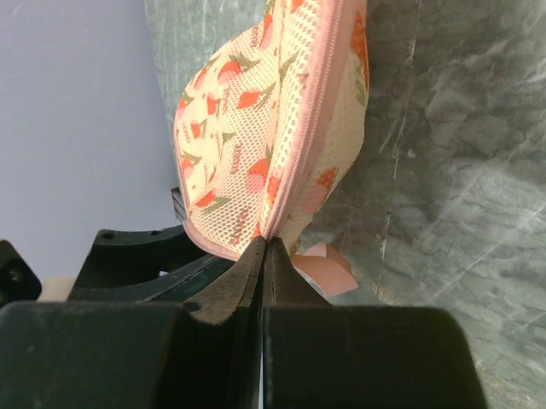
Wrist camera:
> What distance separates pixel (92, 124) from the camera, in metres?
About 0.588 metres from the camera.
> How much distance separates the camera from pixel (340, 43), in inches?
The camera is 4.7 inches from pixel (340, 43).
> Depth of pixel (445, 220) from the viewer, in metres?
0.185 metres.
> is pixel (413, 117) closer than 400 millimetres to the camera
Yep
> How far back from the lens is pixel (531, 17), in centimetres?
12.7 centimetres.
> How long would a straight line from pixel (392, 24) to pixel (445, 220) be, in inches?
About 4.3 inches.
